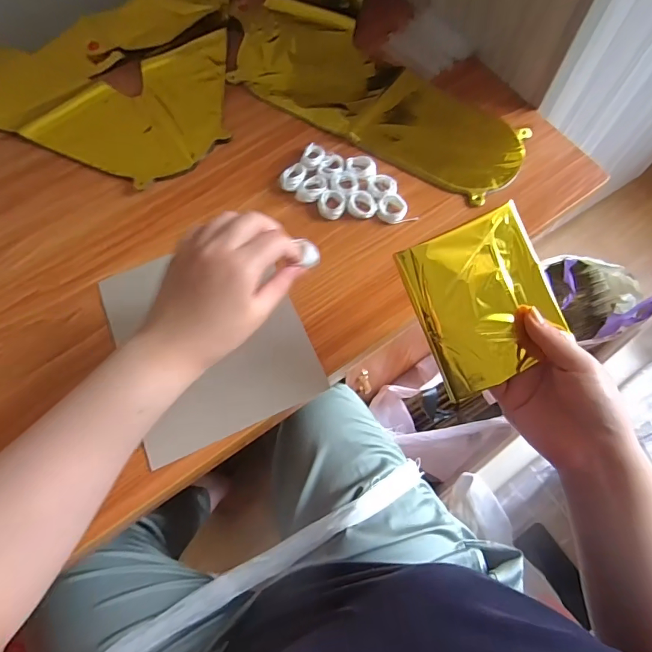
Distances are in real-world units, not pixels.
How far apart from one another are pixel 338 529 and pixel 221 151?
45.6cm

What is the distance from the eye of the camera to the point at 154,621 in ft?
1.670

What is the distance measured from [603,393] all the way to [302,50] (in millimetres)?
501

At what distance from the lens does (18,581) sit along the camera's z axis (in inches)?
10.69

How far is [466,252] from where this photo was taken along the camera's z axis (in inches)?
12.70

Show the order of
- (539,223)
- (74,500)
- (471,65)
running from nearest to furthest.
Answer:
(74,500) → (539,223) → (471,65)

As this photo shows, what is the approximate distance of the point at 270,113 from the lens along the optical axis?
0.490m

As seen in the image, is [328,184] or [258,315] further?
[328,184]

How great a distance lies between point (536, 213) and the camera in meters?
0.436

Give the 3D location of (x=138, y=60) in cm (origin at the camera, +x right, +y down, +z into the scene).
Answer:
(-22.6, -32.2, 51.8)

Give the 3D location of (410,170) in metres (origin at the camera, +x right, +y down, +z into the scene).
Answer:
(0.092, -0.168, 0.457)

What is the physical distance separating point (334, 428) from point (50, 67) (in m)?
0.561

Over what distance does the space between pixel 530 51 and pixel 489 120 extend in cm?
7.6

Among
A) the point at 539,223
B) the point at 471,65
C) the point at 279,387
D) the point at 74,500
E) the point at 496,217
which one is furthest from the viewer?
the point at 471,65

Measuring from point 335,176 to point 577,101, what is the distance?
13.97 inches

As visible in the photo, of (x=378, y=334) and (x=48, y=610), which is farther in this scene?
(x=48, y=610)

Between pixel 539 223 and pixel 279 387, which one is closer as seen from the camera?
pixel 279 387

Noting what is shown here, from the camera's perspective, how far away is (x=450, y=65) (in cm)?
49.8

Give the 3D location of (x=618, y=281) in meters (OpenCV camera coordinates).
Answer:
(0.698, -0.107, 0.998)

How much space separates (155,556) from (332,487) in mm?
301

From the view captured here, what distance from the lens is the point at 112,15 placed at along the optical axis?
0.539 meters

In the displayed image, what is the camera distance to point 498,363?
1.101 feet

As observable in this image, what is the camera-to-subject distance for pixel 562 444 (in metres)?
0.320
